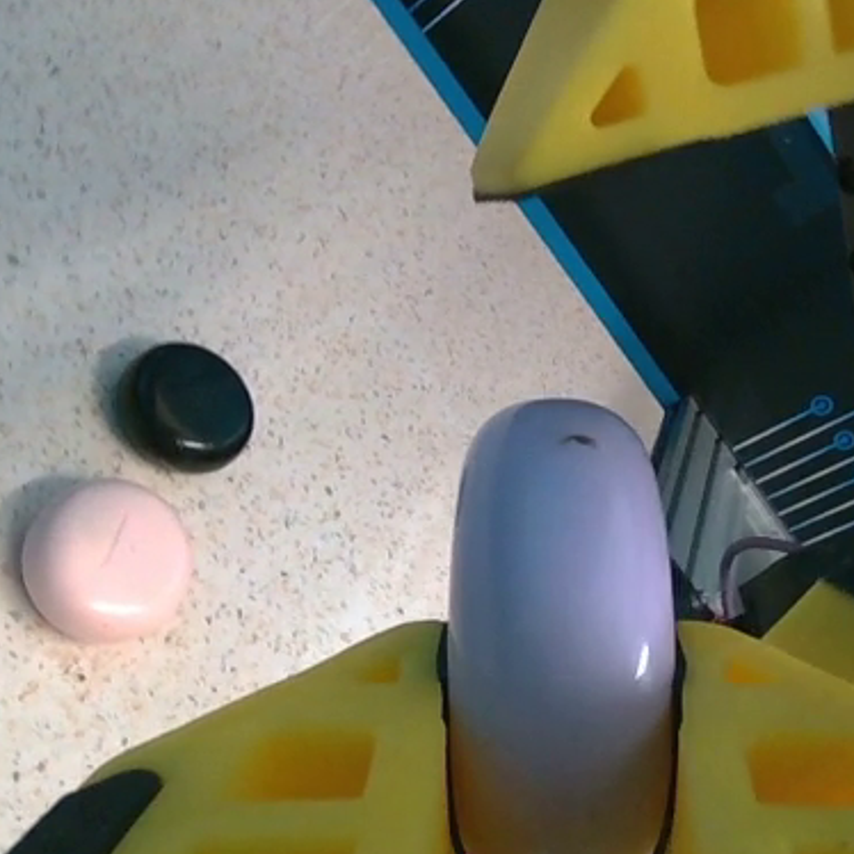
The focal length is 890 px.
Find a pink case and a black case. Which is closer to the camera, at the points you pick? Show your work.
Pink case: at (106, 558), depth ≈ 25.6 cm
Black case: at (192, 405), depth ≈ 31.0 cm
Compare the depths: 25.6 < 31.0
Closer to the camera: pink case
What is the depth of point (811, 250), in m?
0.682
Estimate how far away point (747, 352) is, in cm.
72.8
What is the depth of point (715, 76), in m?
0.094
